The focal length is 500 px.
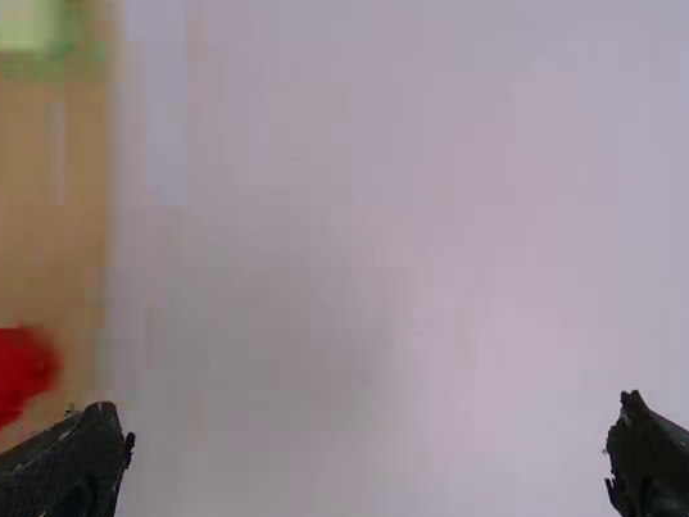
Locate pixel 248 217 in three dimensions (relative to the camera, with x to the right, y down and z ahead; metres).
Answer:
(-0.039, -0.017, 0.206)

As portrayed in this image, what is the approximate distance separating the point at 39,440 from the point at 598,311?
0.21m

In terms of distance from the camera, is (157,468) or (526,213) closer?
(157,468)

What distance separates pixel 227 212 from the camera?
20.6 centimetres

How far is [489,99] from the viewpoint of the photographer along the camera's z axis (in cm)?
22.2

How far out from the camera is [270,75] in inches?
8.32

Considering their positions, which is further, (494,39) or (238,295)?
(494,39)

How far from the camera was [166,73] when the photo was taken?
0.21 metres

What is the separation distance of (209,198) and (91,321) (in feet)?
0.21

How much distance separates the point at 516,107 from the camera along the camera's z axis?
223 mm

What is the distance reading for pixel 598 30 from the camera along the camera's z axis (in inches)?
9.07

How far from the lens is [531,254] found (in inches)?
8.62

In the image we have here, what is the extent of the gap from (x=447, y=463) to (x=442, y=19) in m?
0.19

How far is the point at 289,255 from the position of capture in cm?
20.7

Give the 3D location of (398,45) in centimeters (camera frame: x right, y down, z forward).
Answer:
(2.4, -9.4, 21.9)

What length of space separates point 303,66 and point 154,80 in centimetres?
6.1

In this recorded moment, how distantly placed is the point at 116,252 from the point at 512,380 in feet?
0.56

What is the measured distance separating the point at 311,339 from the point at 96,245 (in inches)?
3.61

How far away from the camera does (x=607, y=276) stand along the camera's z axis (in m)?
0.22

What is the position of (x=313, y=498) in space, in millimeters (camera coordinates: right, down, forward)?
(-12, 96, 202)
